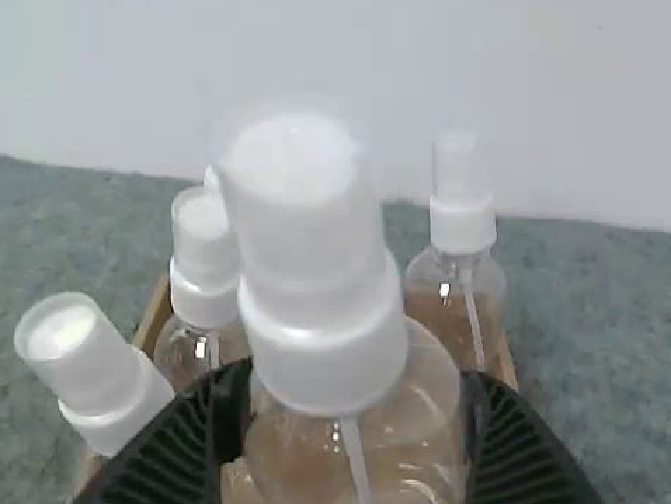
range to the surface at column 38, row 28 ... 41cm.
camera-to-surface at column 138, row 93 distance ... 43cm.
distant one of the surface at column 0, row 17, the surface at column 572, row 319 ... The surface at column 0, row 17.
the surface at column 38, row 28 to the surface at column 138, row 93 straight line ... 7cm.
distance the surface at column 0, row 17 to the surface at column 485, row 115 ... 31cm.
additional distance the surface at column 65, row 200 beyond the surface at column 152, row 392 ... 27cm.
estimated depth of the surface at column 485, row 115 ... 38cm.
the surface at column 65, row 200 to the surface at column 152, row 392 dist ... 31cm.
